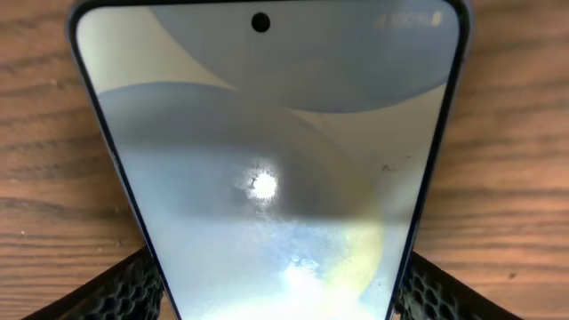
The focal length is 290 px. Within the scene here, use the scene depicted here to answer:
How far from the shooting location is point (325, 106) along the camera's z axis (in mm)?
61

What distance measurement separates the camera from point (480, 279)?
10.0cm

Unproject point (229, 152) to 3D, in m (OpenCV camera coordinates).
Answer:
(-0.013, -0.002, 0.067)

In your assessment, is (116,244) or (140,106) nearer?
(140,106)

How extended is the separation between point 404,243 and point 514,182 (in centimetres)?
3.4

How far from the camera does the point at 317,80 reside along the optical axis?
0.191 feet

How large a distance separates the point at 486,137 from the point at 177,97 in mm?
75

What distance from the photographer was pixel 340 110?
0.202 ft

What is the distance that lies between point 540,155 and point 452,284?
0.135 feet

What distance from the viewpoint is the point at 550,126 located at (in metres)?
0.070

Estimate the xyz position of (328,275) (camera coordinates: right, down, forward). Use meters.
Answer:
(0.013, 0.034, 0.087)

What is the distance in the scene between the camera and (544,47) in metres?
0.061

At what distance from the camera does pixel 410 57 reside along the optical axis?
55mm

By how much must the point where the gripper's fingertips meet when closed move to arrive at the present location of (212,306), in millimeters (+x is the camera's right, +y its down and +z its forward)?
(-23, 15, 0)

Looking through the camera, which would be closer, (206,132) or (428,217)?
(206,132)

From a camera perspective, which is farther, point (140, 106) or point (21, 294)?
point (21, 294)

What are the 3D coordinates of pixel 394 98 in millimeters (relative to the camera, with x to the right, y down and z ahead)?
(23, -13, 60)

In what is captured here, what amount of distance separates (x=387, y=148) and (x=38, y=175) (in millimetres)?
94

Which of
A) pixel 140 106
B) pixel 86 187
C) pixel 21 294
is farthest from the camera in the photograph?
pixel 21 294

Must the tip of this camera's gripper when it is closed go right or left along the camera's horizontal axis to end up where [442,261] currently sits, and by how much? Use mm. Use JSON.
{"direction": "right", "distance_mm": 53}

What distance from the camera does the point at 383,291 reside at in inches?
3.51

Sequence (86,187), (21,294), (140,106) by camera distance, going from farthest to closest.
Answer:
(21,294), (86,187), (140,106)

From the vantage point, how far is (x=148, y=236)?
0.081m

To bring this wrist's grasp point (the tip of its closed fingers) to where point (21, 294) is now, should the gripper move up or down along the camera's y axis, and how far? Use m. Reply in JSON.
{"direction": "down", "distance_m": 0.018}

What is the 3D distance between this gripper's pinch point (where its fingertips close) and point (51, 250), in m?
0.078
